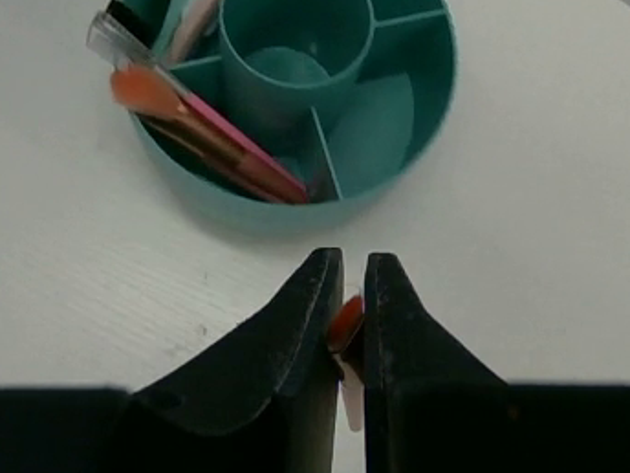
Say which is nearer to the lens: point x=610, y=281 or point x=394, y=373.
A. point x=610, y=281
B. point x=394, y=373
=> B
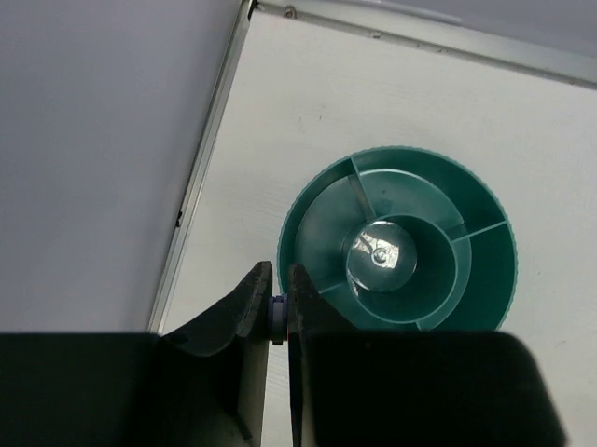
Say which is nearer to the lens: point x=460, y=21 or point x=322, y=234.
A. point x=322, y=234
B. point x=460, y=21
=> A
